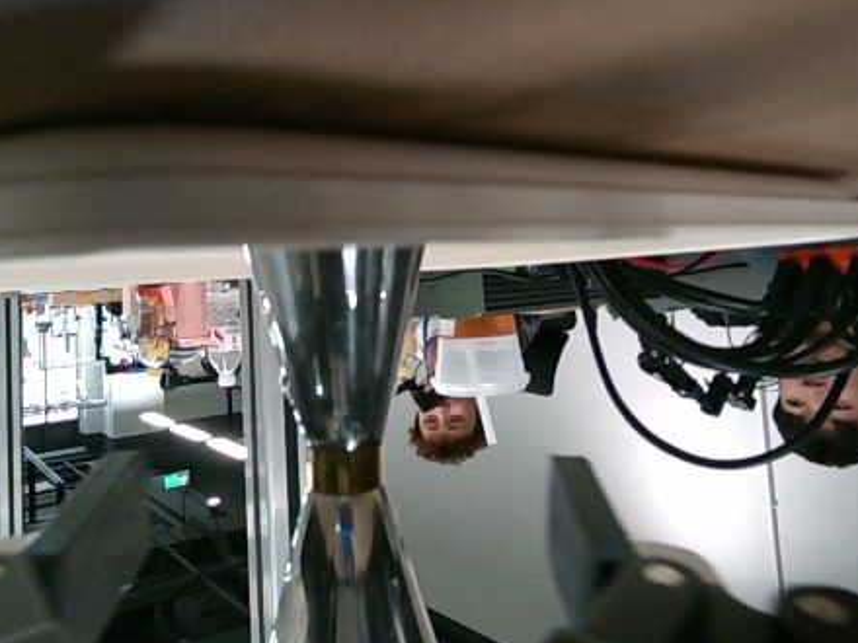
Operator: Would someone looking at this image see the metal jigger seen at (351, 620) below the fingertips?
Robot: Yes.
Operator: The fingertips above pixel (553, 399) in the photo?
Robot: No.
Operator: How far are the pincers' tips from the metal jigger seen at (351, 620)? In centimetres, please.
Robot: 3.1 cm in a straight line.
